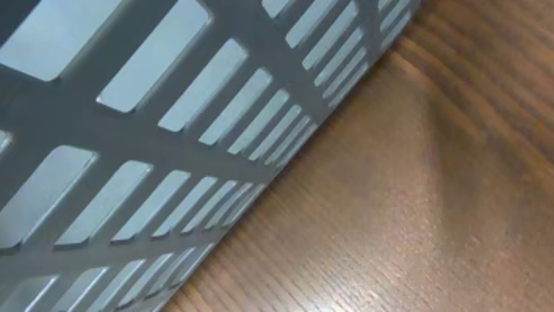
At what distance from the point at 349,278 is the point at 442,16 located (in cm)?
15.0

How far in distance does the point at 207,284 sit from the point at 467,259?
0.460ft

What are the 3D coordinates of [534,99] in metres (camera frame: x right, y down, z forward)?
(0.133, -0.029, 0.251)

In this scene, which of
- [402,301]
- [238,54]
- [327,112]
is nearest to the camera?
[238,54]

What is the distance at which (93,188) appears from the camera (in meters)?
0.112

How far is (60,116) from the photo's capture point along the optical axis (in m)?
0.088

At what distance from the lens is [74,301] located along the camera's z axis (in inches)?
5.96

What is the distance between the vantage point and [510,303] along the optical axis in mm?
239

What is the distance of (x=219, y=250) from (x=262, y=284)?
3.1 centimetres

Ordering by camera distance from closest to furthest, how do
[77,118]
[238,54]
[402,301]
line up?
[77,118] < [238,54] < [402,301]

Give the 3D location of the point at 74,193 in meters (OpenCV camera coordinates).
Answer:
(-0.041, 0.008, 0.108)

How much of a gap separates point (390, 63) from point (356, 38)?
99mm

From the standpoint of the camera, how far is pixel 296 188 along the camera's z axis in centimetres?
27.9

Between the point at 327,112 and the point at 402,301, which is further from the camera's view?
the point at 402,301

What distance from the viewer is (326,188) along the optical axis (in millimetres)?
275

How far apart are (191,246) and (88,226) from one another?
0.297 ft

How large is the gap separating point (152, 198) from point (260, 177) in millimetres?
85

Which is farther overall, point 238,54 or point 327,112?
point 327,112

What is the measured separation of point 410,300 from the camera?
253 millimetres

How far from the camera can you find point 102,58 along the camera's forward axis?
0.086 meters

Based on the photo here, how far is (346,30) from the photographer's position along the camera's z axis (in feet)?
0.555

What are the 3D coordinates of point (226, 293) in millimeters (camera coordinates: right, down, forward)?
(-27, 75, 281)

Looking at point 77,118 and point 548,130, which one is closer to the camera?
point 77,118
